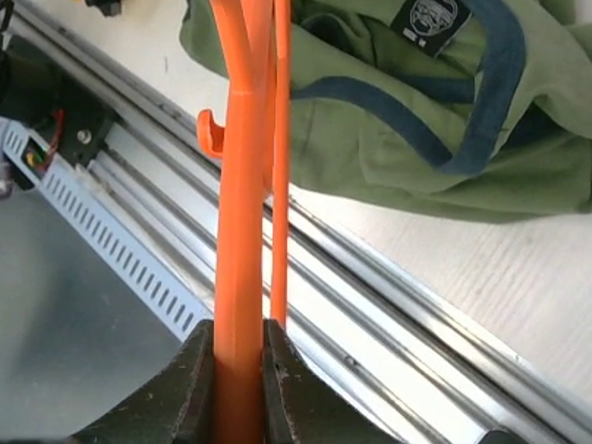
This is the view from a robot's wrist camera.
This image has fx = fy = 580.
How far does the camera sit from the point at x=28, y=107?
54.2 centimeters

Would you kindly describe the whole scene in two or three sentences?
An orange plastic object shaped like a hanger runs up the middle of the view, with dark gripper fingers at the bottom edge. Behind it, silvery metal rails cross a pale surface diagonally, with a slotted metal strip and a grey area on the left. A green garment or cloth with dark blue trim lies at the upper right.

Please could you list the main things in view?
Orange hanger, green fabric, metal rails, slotted strip, gripper fingers

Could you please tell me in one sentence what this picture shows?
A gripper's dark fingers are around a bright orange plastic piece that looks like a hanger, with green fabric and metal rails behind it.

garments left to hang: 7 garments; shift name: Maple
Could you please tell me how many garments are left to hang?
There are 7 garments left to hang.

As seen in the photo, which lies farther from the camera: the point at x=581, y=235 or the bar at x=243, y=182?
the point at x=581, y=235

